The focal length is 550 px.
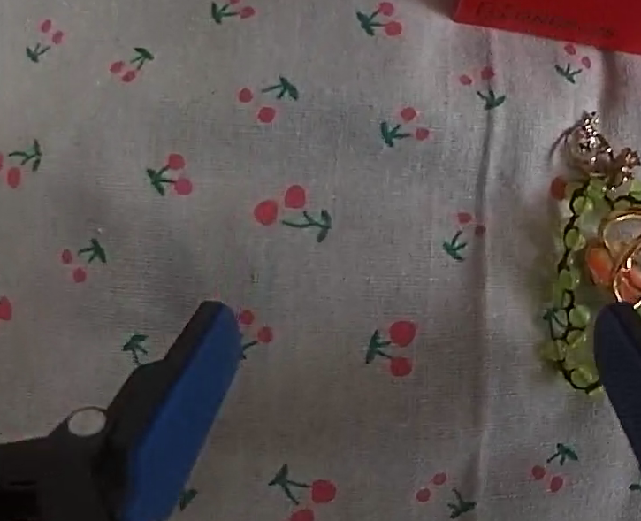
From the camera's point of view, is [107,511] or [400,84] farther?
[400,84]

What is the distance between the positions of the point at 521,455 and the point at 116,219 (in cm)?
11.6

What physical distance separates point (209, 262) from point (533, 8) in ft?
0.343

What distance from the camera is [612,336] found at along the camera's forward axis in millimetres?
96

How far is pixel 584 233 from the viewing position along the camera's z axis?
130 mm

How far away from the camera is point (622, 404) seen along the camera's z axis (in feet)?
0.292

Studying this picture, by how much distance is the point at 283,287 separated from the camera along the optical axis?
0.131 metres

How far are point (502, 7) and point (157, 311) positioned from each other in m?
0.118

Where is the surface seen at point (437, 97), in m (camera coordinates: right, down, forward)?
(0.029, -0.041, 0.131)

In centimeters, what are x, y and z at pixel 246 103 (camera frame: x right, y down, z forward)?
(-1.9, -3.9, 13.1)

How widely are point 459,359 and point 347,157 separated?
0.185ft

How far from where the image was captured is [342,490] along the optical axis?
12.3 cm

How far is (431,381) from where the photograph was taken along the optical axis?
0.127m

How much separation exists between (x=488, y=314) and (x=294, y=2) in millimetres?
94

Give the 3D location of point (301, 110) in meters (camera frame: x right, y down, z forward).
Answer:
(-0.005, -0.037, 0.131)

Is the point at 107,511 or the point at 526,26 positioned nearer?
the point at 107,511

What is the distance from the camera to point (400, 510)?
0.122 metres

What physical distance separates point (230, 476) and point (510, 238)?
0.092 m

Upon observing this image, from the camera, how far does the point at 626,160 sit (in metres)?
0.129

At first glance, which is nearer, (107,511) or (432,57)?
(107,511)

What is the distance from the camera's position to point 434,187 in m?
0.131
